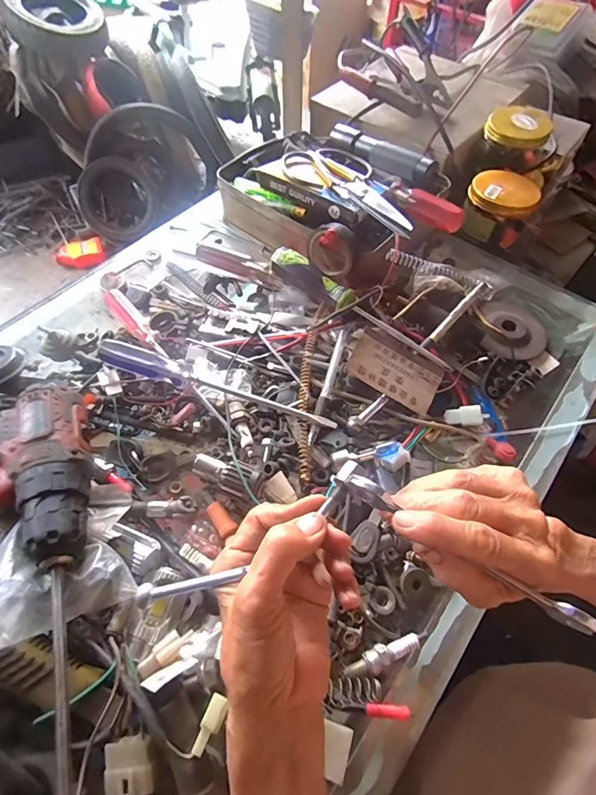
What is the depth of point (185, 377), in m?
0.370
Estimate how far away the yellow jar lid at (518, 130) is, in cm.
55.2
